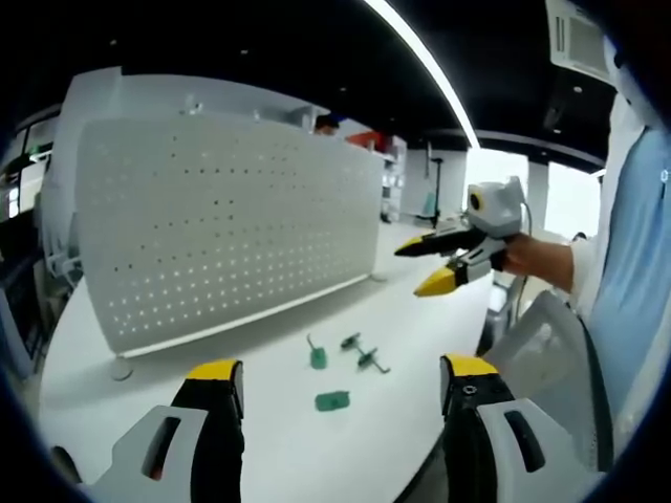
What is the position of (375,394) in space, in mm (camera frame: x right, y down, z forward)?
(50, 187, 257)

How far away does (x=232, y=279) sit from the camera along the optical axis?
36.0 centimetres

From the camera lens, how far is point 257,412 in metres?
0.210

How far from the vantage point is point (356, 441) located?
0.184 metres

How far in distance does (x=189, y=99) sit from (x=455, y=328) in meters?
2.565

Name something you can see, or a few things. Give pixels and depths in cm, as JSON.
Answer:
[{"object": "perforated mounting plate", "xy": [225, 225], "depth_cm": 32.9}, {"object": "white table", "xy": [262, 440], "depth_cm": 17.2}]

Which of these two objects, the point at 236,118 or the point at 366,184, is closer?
the point at 236,118

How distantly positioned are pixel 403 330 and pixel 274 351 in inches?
9.71

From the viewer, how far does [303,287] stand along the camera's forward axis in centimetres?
49.6

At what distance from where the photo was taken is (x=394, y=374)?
0.295m

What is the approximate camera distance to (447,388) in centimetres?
7.8

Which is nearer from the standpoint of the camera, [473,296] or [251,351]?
[251,351]

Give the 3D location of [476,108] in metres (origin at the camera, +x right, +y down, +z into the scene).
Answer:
(2.548, -2.727, 2.848)

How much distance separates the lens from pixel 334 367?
12.16 inches

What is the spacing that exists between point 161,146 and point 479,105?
177.75 inches

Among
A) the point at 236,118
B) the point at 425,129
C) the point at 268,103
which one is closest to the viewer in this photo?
the point at 236,118

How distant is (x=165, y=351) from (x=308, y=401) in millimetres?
257

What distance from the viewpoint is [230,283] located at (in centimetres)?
35.8
